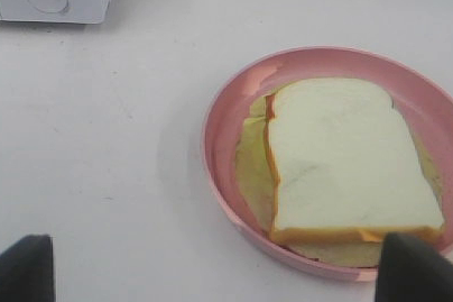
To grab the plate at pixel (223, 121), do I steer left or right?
right
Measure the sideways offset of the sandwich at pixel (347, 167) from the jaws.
9.2 cm to the right
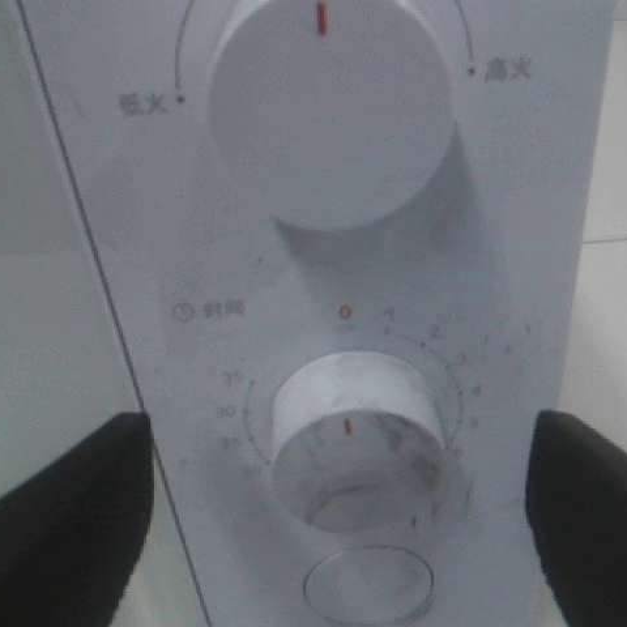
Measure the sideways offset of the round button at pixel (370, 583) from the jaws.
0.8 cm to the right
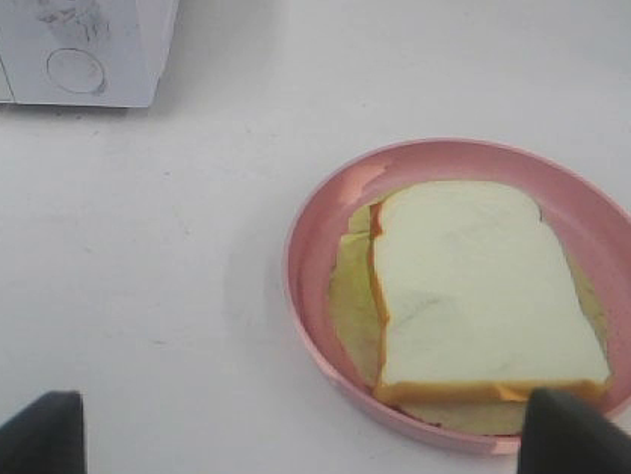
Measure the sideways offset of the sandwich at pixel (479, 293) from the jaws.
9.3 cm to the right
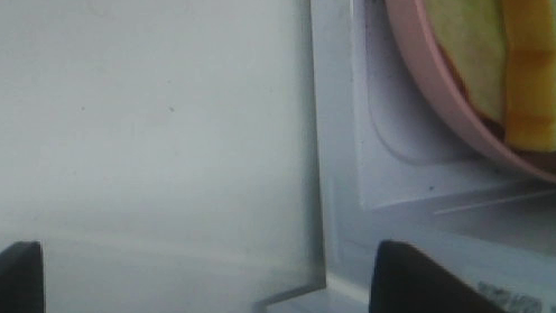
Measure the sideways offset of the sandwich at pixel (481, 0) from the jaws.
11.2 cm to the right
